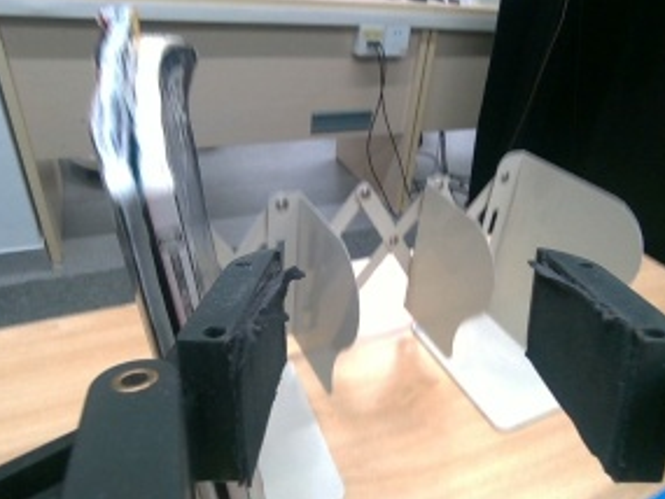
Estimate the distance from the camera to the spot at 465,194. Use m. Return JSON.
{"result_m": 2.09}

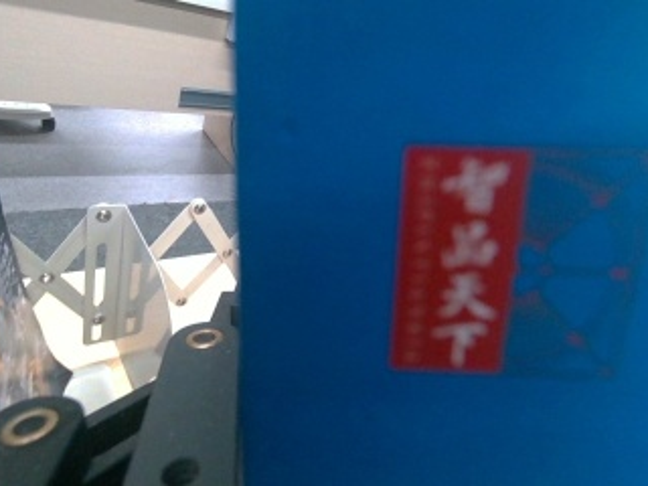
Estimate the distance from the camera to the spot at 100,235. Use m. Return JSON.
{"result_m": 0.29}

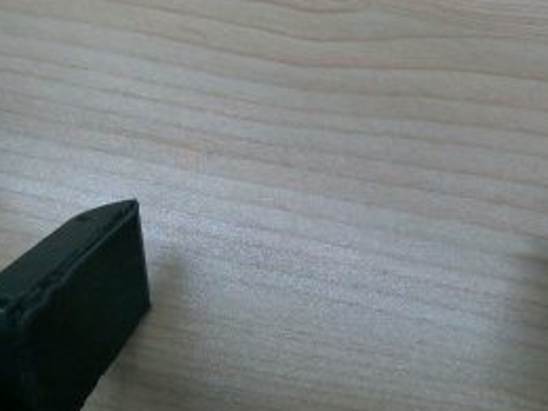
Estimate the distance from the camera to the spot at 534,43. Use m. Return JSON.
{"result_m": 0.11}

